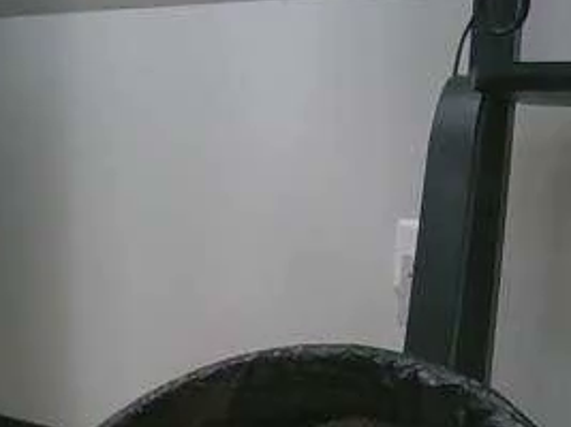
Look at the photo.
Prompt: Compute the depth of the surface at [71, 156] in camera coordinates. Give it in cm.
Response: approximately 123.8 cm

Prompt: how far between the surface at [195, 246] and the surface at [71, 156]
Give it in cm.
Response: approximately 24.5 cm

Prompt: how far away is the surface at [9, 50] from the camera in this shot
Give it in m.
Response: approximately 1.272 m

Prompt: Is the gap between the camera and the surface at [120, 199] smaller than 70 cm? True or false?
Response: false

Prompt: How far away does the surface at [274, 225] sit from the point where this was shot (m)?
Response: approximately 1.092 m

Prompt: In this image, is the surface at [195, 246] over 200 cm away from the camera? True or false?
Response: false

